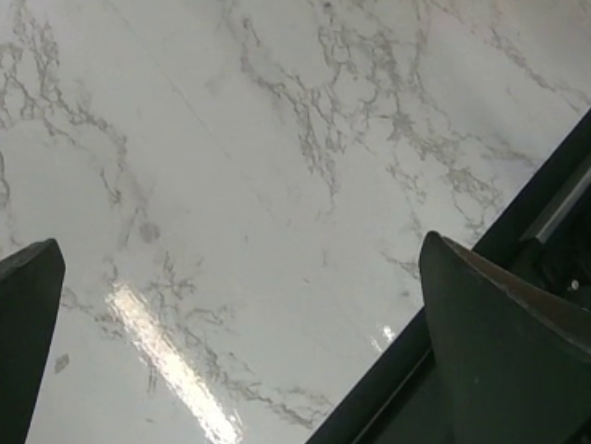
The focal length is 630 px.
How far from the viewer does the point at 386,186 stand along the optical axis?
0.496m

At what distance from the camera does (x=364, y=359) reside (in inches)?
17.74

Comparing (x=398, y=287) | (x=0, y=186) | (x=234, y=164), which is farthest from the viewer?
(x=398, y=287)

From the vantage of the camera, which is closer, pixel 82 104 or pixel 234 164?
pixel 82 104

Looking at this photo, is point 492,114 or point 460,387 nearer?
point 460,387

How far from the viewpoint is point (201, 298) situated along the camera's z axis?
0.400 m

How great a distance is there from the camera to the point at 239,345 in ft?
1.335

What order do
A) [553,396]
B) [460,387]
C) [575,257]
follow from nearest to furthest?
[553,396] → [460,387] → [575,257]

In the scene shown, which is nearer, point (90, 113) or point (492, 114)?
point (90, 113)

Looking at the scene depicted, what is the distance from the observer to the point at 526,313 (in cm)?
10.2

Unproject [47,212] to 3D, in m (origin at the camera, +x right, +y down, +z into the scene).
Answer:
(-0.148, -0.006, 0.364)

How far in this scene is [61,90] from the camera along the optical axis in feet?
1.258

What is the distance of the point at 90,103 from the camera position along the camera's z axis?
391mm

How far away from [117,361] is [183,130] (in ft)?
0.510

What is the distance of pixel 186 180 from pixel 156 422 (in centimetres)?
15.1

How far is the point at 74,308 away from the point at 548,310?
0.308 metres

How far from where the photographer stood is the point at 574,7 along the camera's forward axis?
2.232ft

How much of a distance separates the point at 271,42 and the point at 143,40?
10.2 cm

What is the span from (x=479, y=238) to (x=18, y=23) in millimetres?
388

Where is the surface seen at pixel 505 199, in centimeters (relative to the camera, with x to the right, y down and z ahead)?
(18.0, -2.0, 55.8)

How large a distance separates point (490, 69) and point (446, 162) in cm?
12.1

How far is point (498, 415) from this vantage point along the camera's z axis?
4.28 inches

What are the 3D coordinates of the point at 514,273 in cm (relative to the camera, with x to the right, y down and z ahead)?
(18.1, 4.2, 54.0)
